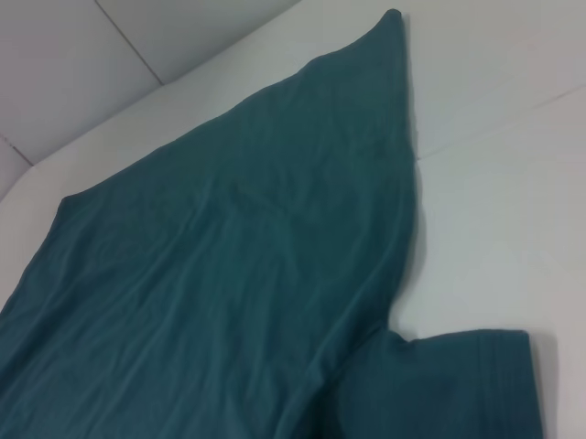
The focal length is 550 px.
[request] For the log: distance between pixel [495, 416] and pixel [123, 423] in cm? Digits only.
[reply] 22.9
[request] how far is it pixel [24, 258] to pixel [539, 24]
In cm, please. Digits only.
[reply] 66.1
[request] Is it pixel [352, 299] or pixel [24, 258] that's closer to the camera?
[reply] pixel [352, 299]
[request] Tell me the distance from the viewpoint to pixel [328, 411]. In cm, please. Digits only.
[reply] 26.6
[request] I'd like to know which is nearer the camera: pixel [123, 423] or pixel [539, 24].
[reply] pixel [123, 423]
